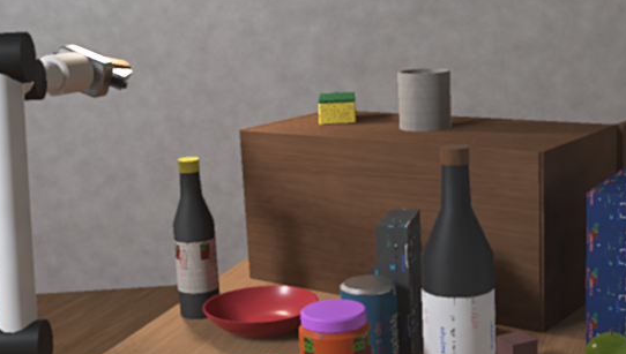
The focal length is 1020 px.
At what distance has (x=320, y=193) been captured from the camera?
5.059 ft

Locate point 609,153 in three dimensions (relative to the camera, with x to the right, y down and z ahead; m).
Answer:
(0.428, -0.033, 1.473)

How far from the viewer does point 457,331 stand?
3.447ft

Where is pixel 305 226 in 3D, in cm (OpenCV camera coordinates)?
(-1.2, 7.6, 157.3)

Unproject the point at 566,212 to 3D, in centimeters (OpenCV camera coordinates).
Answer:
(34.2, 4.8, 137.4)

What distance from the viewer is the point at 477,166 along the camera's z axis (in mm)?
1363

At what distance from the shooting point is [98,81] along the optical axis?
4.752ft

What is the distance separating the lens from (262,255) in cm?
164.2

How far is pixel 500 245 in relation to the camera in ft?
4.474

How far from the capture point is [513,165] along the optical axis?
133.0 cm

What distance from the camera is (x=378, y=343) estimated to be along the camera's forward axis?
1.188 m

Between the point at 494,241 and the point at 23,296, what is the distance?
628 millimetres

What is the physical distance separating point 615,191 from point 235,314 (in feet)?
1.843

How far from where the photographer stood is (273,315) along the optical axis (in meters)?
1.469
